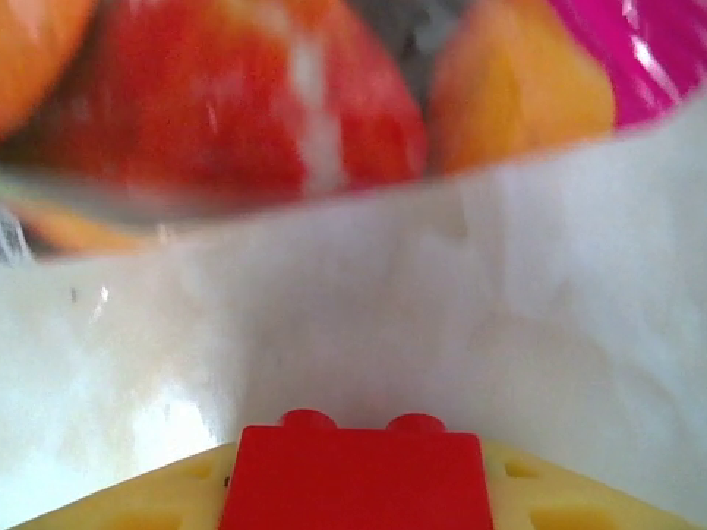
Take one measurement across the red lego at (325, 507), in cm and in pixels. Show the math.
True size ≈ 3.0 cm
Endpoints: (224, 507), (489, 507)
Apparent size = 489 - 224 = 265 px
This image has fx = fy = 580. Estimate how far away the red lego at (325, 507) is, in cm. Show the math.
Distance = focal length · true size / apparent size = 580 · 3.0 / 265 = 6.6 cm
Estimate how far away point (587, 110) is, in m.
0.061
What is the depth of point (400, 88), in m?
0.055
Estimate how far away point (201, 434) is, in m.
0.101
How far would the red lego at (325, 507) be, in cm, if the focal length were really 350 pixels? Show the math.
Distance = focal length · true size / apparent size = 350 · 3.0 / 265 = 4.0 cm
